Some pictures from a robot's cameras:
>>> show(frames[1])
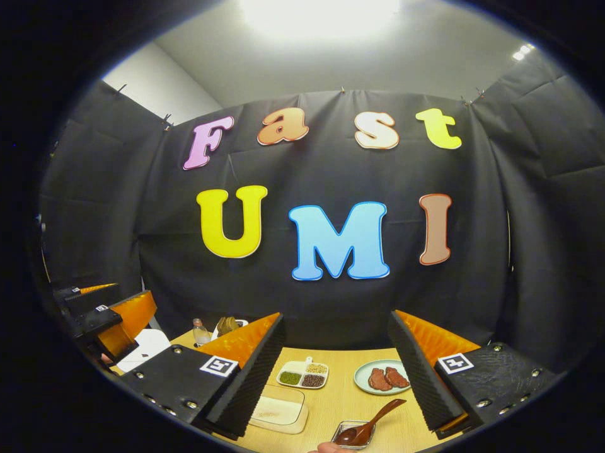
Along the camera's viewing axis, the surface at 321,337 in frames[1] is 26.8 inches out.
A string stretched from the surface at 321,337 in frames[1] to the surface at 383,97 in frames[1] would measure 50.8 inches.
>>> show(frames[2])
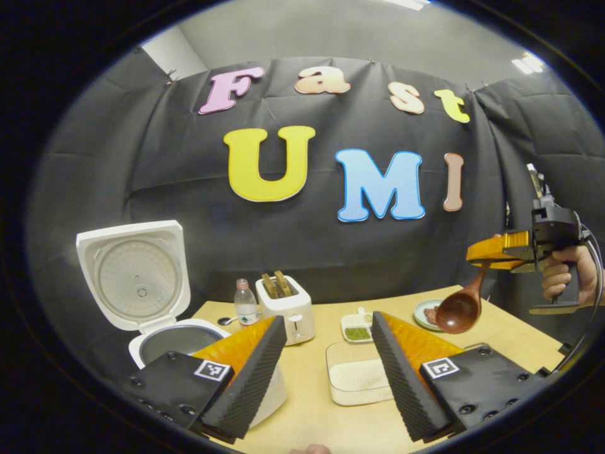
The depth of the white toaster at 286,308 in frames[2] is 19.7 inches.
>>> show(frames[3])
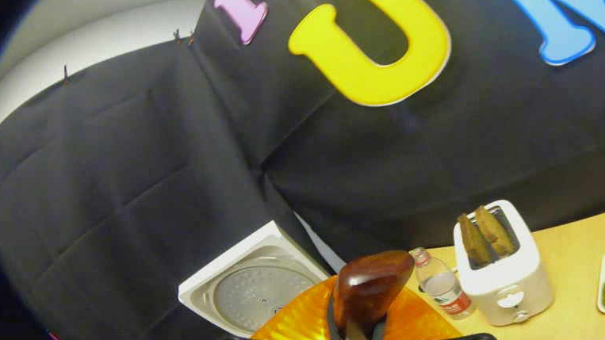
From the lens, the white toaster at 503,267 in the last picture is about 9.5 inches away.
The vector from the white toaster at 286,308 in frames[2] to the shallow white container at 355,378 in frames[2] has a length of 11.2 inches.
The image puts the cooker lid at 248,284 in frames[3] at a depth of 13.8 inches.
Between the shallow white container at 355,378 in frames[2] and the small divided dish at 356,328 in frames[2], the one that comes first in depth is the shallow white container.
